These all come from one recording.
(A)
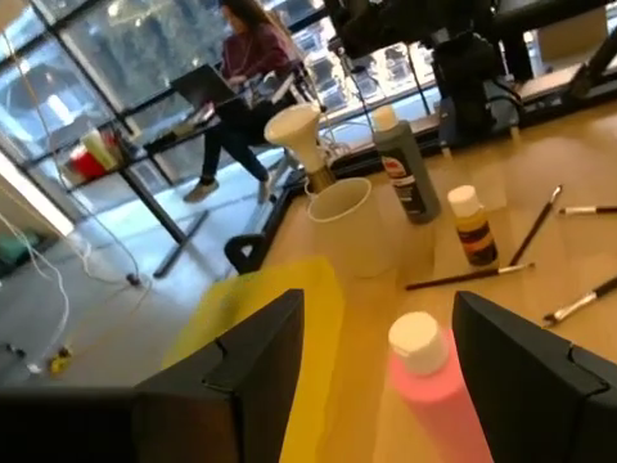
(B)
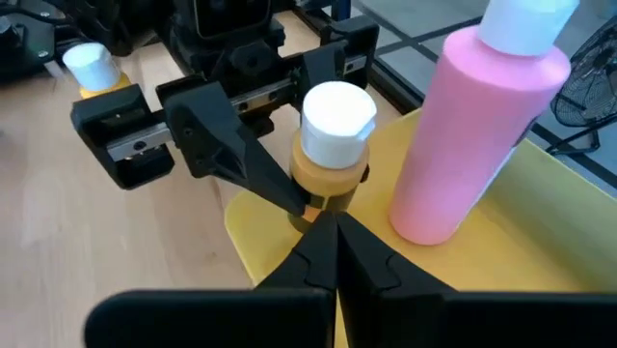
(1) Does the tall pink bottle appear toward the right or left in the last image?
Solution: Right.
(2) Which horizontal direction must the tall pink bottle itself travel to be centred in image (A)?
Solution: Left.
